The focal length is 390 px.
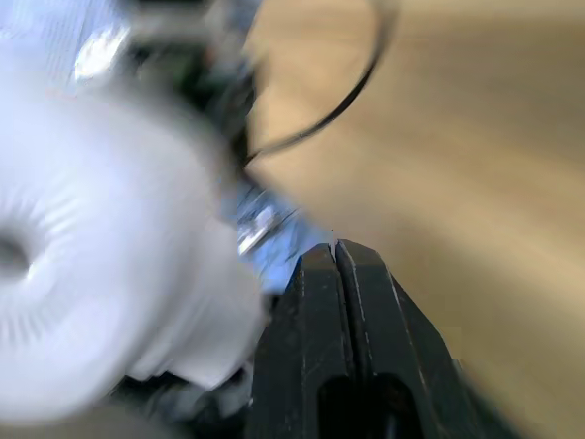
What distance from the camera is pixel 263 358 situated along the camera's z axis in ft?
0.20

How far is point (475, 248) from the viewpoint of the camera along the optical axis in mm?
266

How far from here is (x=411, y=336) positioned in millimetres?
63

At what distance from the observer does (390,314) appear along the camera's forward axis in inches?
2.55

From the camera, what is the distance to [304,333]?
6.2cm

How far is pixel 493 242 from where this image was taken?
25.7cm

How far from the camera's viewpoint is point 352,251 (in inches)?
3.19

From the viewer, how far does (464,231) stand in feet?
0.90

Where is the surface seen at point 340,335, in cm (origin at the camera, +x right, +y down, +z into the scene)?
(0.8, 1.9, 6.2)

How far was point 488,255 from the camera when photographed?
0.26 m
